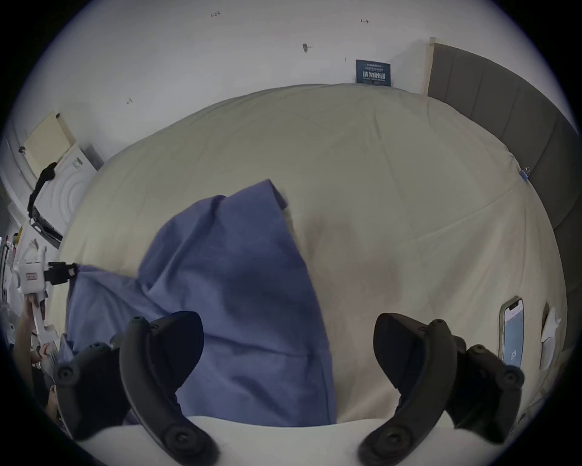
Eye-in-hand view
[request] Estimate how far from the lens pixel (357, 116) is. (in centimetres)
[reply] 28.5
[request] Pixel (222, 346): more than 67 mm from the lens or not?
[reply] yes
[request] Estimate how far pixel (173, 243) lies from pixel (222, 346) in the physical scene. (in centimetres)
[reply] 13.2
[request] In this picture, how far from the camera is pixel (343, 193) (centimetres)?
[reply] 18.3
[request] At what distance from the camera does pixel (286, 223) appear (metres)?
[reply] 0.173
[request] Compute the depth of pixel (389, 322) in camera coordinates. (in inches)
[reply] 3.0
